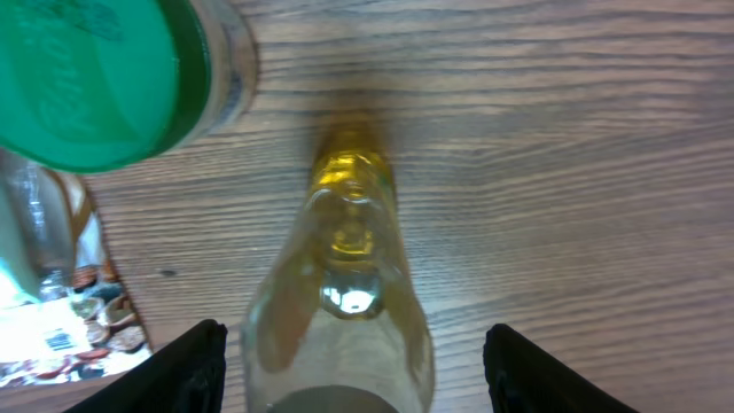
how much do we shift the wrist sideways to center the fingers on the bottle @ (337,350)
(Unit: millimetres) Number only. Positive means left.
+5
